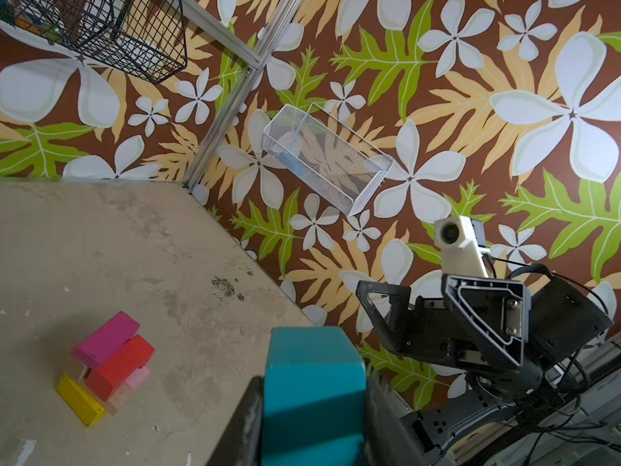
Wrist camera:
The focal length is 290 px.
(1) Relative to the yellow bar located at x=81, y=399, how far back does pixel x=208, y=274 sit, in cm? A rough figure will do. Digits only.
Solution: 32
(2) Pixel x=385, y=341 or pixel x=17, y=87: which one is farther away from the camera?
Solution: pixel x=17, y=87
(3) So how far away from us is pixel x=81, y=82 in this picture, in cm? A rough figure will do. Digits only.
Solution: 51
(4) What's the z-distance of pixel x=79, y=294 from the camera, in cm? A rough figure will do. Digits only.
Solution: 43
